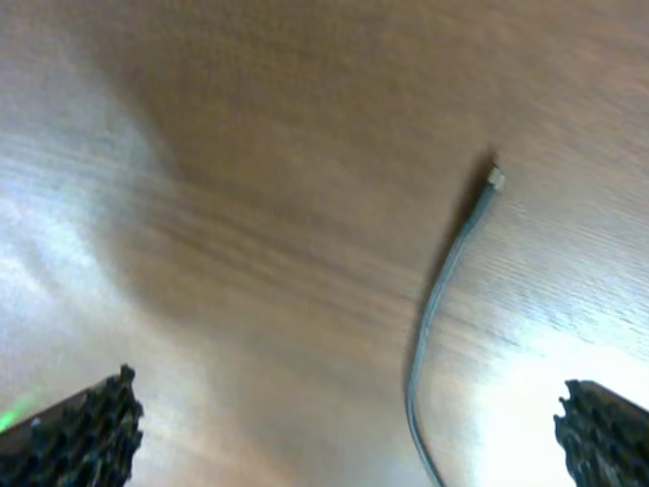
(1) How far back from the lens is the spot at pixel (438, 326)?
[A] 6.5 centimeters [B] 14.8 centimeters [C] 9.8 centimeters [D] 22.4 centimeters
Solution: [D]
(2) Find the distance between the spot at pixel (400, 66) and the camera.
[A] 17.9 centimeters [B] 31.7 centimeters
Solution: [A]
(3) Determine whether the spot at pixel (578, 180) is positioned at a distance of less than 10 centimeters from the camera.
[A] Yes [B] No
Solution: [B]
(4) checking depth order, the spot at pixel (487, 115) or the spot at pixel (329, 333) nearer the camera?
[A] the spot at pixel (329, 333) [B] the spot at pixel (487, 115)
Solution: [B]
